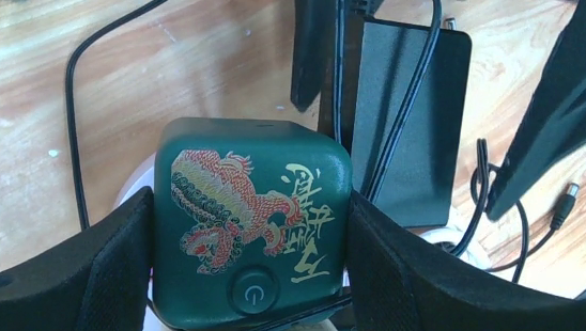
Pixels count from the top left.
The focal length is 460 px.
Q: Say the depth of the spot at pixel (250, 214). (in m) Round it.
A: 0.13 metres or so.
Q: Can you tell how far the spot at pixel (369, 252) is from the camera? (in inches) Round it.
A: The camera is 4 inches from the spot at pixel (369, 252).
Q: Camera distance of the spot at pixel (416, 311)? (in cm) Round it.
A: 8 centimetres from the camera.
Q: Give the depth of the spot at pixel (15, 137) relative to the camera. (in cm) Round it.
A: Roughly 18 centimetres from the viewpoint.
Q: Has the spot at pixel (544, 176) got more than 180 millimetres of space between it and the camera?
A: yes
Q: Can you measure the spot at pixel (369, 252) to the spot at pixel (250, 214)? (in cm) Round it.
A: Looks like 3 centimetres.
